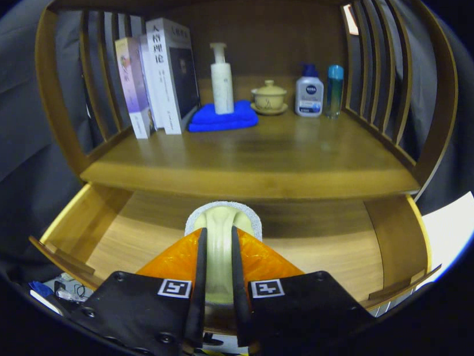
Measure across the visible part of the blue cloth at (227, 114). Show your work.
True size ≈ 12.5 cm
Edge pixels: (191, 119), (255, 112)
Size in pixels = √((255 − 191)² + (119 − 112)²) = 64 px
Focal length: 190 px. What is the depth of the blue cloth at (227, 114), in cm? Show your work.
Distance = focal length × true size ÷ size in pixels = 190 × 12.5 ÷ 64 = 37.1 cm
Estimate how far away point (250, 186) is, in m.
0.21
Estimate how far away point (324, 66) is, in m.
0.37
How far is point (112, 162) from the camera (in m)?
0.29
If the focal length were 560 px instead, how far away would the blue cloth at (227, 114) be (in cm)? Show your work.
Distance = focal length × true size ÷ size in pixels = 560 × 12.5 ÷ 64 = 109.4 cm
